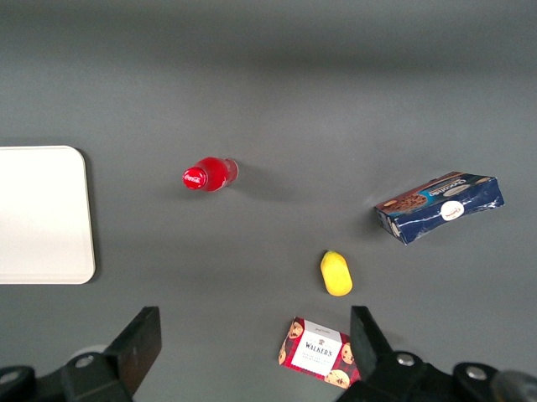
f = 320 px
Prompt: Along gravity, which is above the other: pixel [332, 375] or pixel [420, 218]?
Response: pixel [420, 218]

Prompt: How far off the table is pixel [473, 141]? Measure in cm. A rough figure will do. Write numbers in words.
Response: zero centimetres

